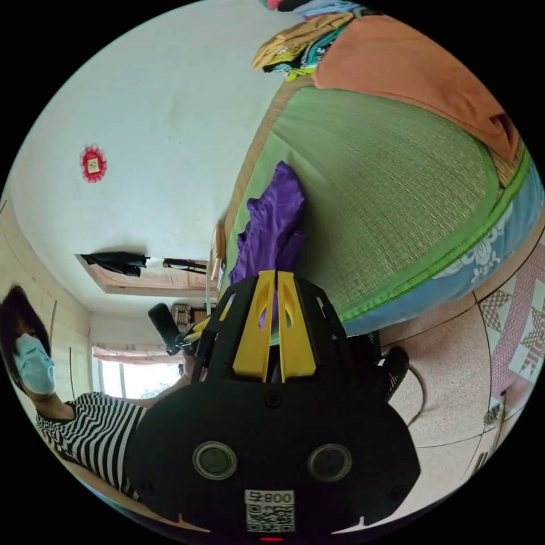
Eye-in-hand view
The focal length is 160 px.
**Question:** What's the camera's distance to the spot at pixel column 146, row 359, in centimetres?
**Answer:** 291.3

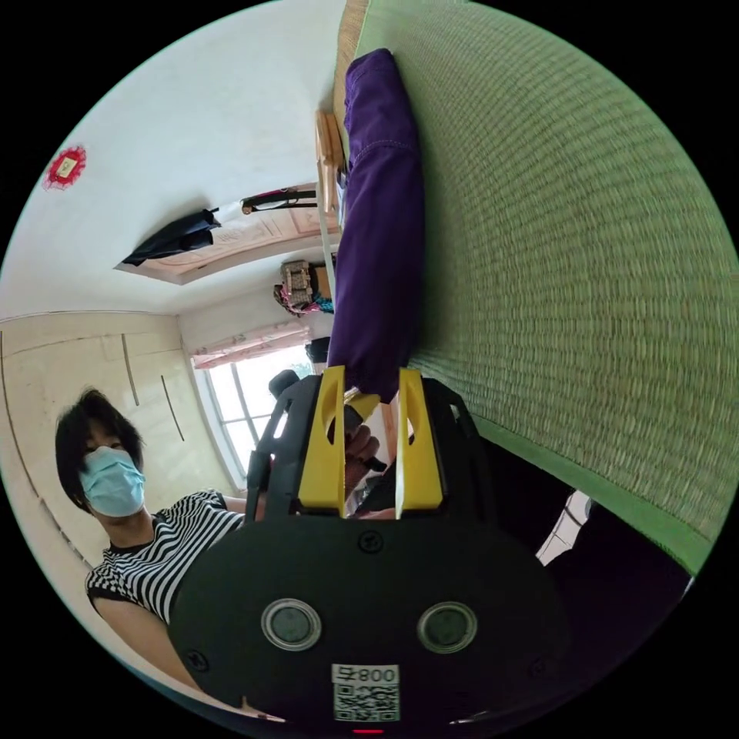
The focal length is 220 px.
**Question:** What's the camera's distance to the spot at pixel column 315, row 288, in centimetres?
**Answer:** 303.7

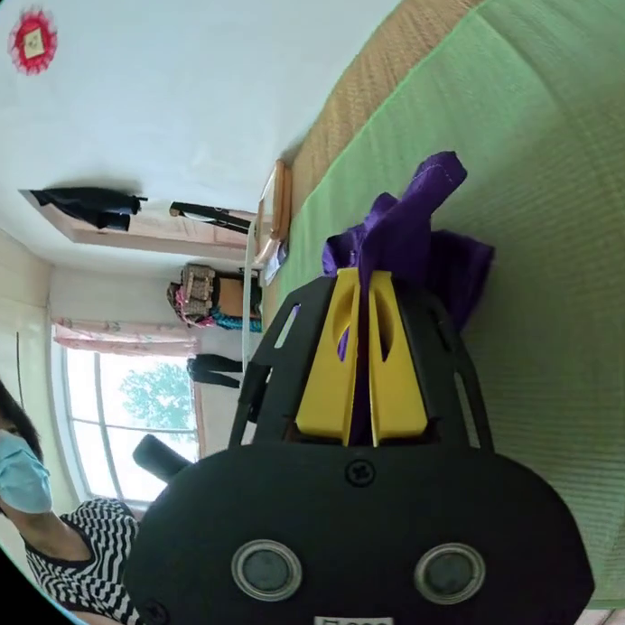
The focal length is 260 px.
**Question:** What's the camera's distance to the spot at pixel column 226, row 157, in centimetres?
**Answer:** 115.7

